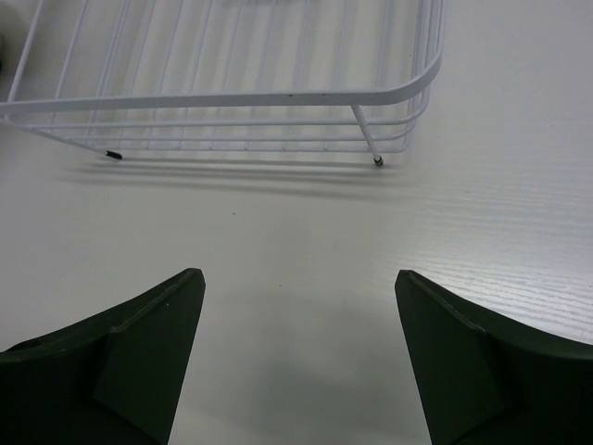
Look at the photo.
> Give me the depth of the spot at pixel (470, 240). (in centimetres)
22.0 centimetres
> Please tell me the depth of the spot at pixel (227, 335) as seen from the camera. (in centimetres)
25.2 centimetres
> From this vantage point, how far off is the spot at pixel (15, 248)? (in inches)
13.2 inches
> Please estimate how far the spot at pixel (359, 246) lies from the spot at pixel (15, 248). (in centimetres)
32.0 centimetres
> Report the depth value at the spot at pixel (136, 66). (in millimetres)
344 millimetres
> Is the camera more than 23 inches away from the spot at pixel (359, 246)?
nope
